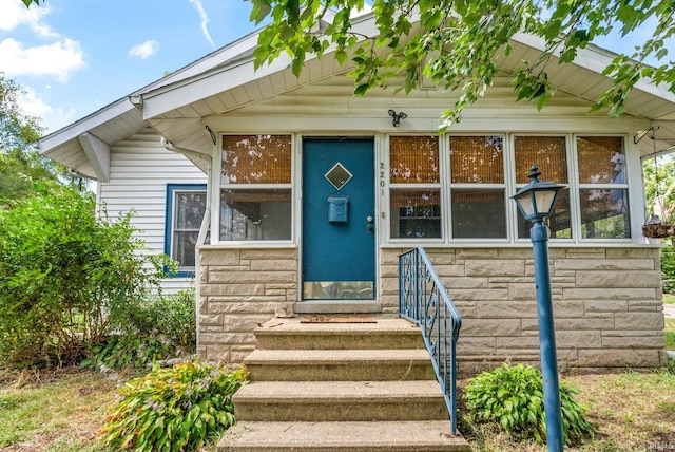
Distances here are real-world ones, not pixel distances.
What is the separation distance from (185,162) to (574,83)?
6.15 meters

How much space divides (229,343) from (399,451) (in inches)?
90.6

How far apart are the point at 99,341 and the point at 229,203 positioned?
2436 mm

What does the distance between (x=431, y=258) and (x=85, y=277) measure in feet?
13.3

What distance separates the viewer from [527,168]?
407 cm

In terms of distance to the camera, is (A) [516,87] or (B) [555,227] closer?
(A) [516,87]

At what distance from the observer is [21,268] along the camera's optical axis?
3828 millimetres

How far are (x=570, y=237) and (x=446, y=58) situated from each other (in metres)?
2.59

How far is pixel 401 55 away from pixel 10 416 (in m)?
5.30

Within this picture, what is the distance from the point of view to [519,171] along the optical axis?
161 inches

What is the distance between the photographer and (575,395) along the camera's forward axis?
10.4 ft

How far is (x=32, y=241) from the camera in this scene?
380 centimetres

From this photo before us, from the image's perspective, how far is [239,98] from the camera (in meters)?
3.84

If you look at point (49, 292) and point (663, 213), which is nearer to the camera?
point (49, 292)

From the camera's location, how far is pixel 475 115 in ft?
13.3

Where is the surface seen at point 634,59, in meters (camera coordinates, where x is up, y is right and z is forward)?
(1.68, 3.00, 3.47)

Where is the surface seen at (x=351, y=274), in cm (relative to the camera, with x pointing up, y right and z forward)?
(-56, 16, 398)

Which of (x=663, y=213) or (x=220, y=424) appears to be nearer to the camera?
(x=220, y=424)

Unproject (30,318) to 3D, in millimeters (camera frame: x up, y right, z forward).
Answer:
(-1038, -3459, 3867)

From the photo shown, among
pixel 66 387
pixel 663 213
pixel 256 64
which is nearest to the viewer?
pixel 256 64

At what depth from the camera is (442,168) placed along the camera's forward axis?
4059mm

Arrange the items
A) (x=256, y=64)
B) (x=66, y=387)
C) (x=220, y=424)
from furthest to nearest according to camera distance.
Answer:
(x=66, y=387), (x=220, y=424), (x=256, y=64)

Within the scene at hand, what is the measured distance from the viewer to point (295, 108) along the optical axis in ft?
13.2
